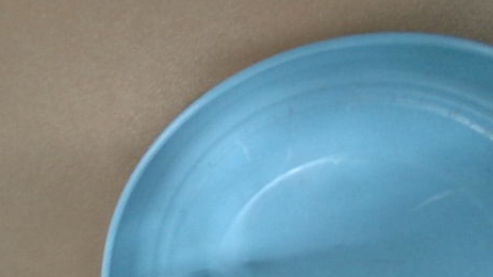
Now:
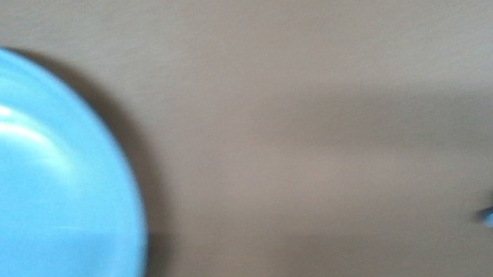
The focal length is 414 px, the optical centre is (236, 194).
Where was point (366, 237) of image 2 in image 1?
out of view
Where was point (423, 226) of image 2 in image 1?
out of view
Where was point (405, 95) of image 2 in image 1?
out of view
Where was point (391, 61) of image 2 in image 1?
out of view
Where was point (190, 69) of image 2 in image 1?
out of view
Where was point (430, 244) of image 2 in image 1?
out of view
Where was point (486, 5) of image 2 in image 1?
out of view
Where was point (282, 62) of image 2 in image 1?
out of view
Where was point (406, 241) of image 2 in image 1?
out of view
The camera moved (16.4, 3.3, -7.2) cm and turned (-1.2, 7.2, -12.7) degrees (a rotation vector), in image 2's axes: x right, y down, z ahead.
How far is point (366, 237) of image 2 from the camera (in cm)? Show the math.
Match in image 1: out of view, so can't triangulate
Estimated depth ≈ 23.8 cm
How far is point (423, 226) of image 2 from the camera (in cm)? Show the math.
Match in image 1: out of view, so can't triangulate
Estimated depth ≈ 23.4 cm
